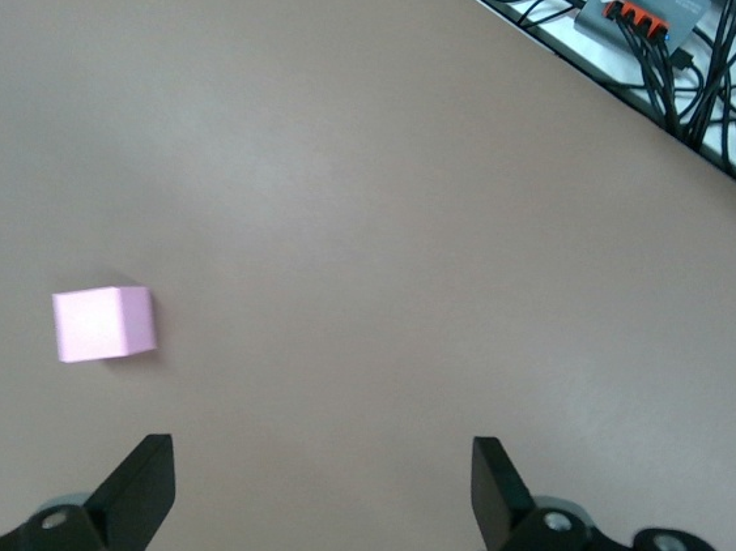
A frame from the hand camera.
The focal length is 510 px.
The spot at 208,384 is at a depth of twenty inches.
Measured from the camera, the spot at 447,201 is twenty inches away.
From the viewpoint of this photo, the power strip at 654,5 is eighteen inches away.
Measured from the camera, the spot at 324,357 is twenty inches away.
The distance from the camera to the spot at 137,149 is twenty inches.
